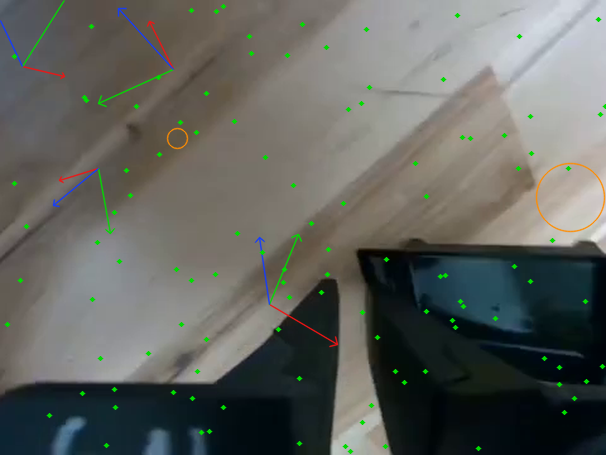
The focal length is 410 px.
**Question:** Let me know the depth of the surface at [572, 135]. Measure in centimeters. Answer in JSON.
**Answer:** {"answer_cm": 11.4}

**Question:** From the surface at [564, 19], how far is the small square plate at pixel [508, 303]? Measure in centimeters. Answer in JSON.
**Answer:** {"answer_cm": 7.1}

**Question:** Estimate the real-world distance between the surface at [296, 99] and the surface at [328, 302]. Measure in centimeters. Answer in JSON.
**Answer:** {"answer_cm": 4.4}

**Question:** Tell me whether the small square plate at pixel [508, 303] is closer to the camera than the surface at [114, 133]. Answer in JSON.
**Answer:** {"answer": false}

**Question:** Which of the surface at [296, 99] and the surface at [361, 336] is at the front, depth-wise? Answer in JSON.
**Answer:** {"answer": "surface at [296, 99]"}

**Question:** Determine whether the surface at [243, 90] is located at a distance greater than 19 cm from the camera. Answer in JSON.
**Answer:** {"answer": false}

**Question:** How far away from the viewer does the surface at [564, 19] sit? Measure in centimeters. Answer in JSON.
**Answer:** {"answer_cm": 9.6}

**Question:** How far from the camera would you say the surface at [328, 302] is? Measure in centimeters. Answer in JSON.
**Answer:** {"answer_cm": 8.9}

